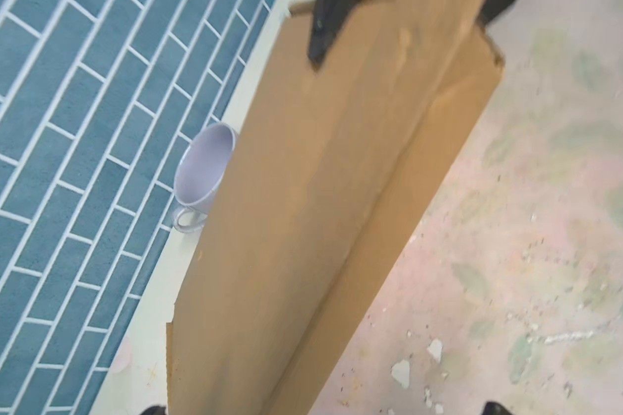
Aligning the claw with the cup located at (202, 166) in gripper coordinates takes 17.5cm to the left and 6.7cm down.
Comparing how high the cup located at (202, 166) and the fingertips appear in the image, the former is higher.
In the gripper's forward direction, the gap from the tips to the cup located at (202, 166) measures 40.5cm.
